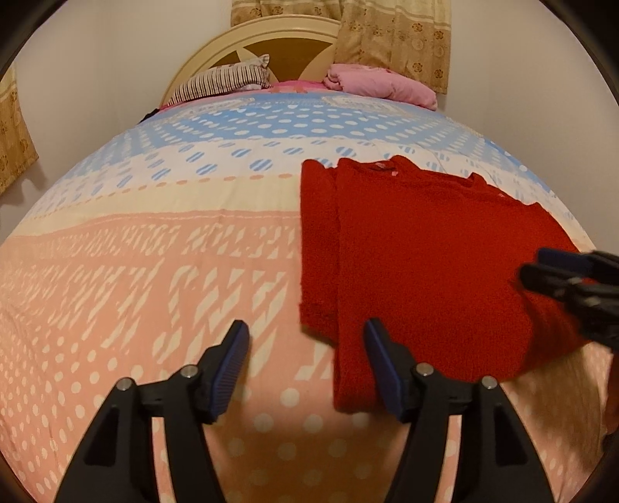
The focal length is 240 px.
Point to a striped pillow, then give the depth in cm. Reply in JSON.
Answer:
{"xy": [224, 83], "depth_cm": 99.9}

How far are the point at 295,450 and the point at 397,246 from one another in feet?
0.461

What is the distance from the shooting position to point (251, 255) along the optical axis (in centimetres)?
16.9

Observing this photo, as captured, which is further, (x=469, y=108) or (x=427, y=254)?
(x=469, y=108)

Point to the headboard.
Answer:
(271, 39)

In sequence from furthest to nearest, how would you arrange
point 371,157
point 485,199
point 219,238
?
point 371,157
point 485,199
point 219,238

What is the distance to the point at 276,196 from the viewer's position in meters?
0.226

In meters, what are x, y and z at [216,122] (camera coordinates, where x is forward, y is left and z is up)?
(0.490, 0.215, 0.355)

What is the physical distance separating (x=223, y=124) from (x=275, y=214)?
0.423 m

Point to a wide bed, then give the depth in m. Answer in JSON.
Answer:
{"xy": [162, 271], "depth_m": 0.159}

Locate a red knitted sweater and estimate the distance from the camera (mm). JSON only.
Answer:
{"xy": [425, 239], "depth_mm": 164}

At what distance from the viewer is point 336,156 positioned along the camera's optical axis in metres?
0.300

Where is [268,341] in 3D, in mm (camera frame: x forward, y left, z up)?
(124, 18, -42)

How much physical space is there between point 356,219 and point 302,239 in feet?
0.144

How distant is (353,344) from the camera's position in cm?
11.0

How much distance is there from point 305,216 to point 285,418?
0.462 feet

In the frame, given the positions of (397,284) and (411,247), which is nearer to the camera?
(397,284)

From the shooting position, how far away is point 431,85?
1.103 meters

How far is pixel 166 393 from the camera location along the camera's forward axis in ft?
0.198

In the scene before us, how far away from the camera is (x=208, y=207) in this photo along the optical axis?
0.216 metres

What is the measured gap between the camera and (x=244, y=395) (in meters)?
0.103
